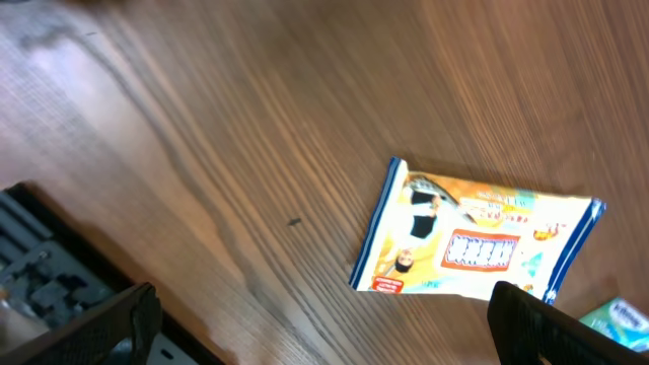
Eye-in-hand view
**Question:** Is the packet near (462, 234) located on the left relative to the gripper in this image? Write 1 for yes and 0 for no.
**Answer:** 0

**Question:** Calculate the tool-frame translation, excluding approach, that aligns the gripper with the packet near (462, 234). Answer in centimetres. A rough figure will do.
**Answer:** right by 13, down by 10

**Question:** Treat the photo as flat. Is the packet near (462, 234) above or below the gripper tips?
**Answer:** above

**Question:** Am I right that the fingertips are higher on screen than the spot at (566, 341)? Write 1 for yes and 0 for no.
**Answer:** 1

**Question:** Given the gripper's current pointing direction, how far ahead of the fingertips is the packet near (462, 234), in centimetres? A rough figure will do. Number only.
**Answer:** 18

